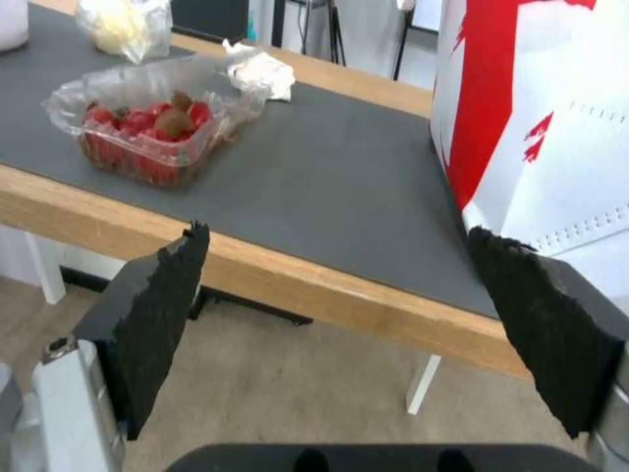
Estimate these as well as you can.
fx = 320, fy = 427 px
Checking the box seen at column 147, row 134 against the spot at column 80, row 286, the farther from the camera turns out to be the spot at column 80, row 286.
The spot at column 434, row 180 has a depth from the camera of 0.367m.
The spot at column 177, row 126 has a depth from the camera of 0.235m.
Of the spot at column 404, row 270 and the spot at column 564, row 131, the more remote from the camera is the spot at column 404, row 270.
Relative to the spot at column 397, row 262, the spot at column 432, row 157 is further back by 0.178m.
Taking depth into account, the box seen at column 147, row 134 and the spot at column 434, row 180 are 0.294m apart.
